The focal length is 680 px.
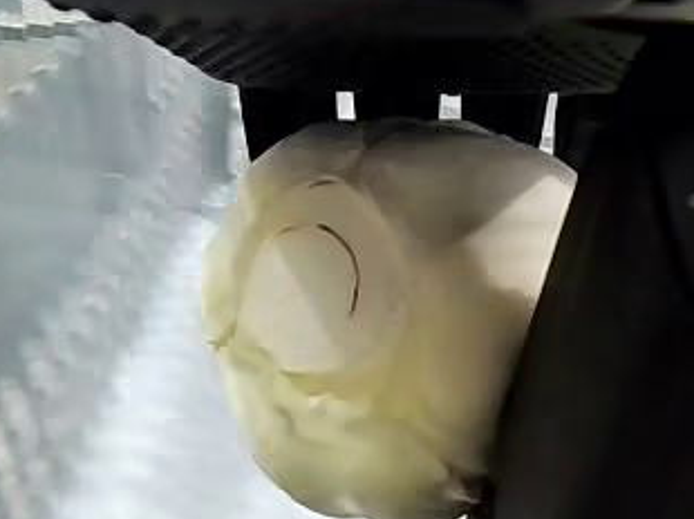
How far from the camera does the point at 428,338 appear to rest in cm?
7.5

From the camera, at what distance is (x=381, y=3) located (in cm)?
5.6

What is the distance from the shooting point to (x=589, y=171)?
0.210 feet

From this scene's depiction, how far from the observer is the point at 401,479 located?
0.08 m

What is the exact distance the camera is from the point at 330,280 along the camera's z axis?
0.08 meters

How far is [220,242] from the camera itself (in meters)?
0.09

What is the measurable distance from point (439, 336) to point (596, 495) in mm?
23

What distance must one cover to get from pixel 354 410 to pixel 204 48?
0.138 feet

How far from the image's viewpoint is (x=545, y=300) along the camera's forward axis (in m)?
0.07

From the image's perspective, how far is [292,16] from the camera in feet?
0.20

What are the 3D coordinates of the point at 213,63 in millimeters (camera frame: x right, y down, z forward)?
(-14, -21, 76)

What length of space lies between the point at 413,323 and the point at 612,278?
2.5 centimetres

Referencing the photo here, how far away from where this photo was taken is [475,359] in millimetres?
75

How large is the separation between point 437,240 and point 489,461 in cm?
2.7

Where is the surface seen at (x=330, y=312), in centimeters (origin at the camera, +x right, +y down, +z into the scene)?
(-0.2, 0.6, 7.8)

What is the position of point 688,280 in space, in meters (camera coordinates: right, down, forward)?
(0.027, 0.002, 0.050)

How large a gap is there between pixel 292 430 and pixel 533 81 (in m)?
0.05
